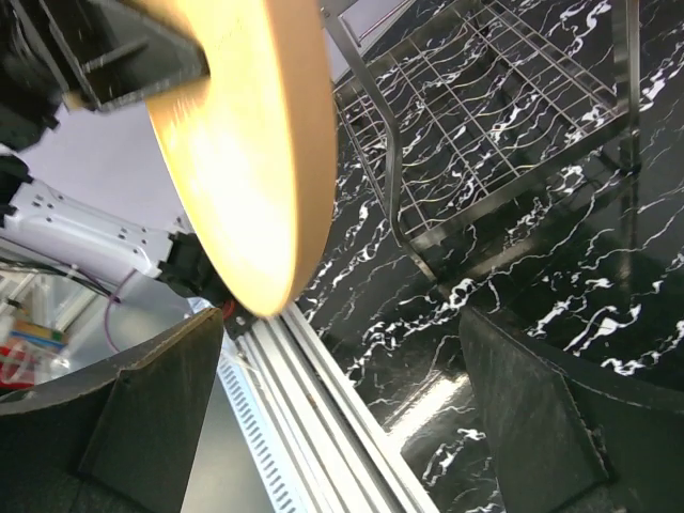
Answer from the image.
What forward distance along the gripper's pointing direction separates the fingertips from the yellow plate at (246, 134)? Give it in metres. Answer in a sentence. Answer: Moving straight along its axis, the tool tip reaches the level of the yellow plate at (246, 134) after 0.084 m.
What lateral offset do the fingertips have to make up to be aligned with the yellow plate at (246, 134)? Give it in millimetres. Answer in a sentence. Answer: The TCP must translate sideways to align with the yellow plate at (246, 134), by 43 mm to the left.
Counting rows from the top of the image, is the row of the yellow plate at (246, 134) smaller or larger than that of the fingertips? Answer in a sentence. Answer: The row number is smaller for the yellow plate at (246, 134).
